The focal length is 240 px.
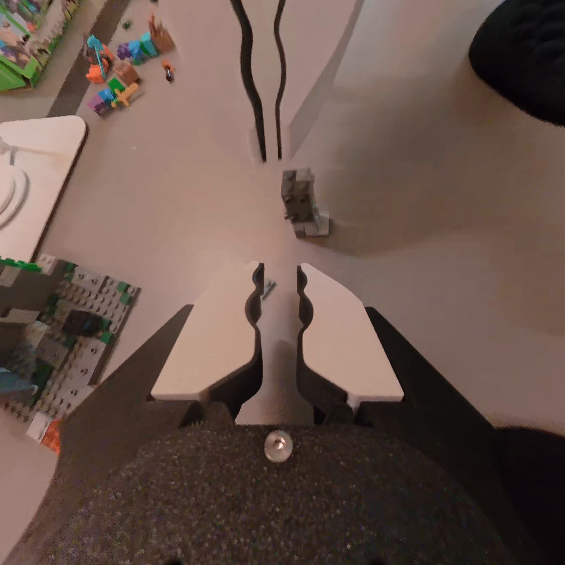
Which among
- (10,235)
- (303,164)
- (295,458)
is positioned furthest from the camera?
(10,235)

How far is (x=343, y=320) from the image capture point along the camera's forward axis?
0.287 feet

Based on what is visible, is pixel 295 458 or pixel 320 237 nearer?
pixel 295 458

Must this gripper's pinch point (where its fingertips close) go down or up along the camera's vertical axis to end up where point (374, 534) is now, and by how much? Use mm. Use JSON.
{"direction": "down", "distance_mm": 50}

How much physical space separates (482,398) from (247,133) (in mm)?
179

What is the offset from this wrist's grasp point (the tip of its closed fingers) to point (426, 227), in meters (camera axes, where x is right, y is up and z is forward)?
(0.100, 0.028, 0.018)

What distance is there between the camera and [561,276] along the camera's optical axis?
138mm

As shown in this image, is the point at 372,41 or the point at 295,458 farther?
the point at 372,41

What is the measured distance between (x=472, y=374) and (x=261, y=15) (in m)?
0.385

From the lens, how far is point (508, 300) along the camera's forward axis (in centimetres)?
14.0

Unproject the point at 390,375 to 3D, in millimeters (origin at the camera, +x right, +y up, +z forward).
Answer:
(31, -27, 68)

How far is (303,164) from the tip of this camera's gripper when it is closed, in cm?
10.5

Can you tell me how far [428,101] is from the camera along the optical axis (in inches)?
7.33

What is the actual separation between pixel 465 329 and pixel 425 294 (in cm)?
2.9

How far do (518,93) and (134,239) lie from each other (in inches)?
12.41

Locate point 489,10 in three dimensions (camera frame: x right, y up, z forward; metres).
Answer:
(0.171, 0.224, 0.195)

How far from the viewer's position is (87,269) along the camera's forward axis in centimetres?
20.7

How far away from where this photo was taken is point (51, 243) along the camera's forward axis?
9.20 inches

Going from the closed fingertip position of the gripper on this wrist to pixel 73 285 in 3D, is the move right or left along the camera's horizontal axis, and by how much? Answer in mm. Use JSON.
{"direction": "left", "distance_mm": 183}

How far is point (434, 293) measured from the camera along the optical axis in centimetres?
15.0

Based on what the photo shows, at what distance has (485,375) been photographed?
133mm

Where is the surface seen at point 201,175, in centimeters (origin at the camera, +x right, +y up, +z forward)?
(-7.4, 9.8, 21.6)

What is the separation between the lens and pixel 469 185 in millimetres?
163

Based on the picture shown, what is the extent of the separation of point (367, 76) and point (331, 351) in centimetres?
24.5

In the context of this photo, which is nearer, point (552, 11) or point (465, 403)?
point (465, 403)

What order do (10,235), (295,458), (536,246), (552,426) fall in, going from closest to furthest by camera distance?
1. (295,458)
2. (552,426)
3. (536,246)
4. (10,235)

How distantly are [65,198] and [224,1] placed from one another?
10.76 inches
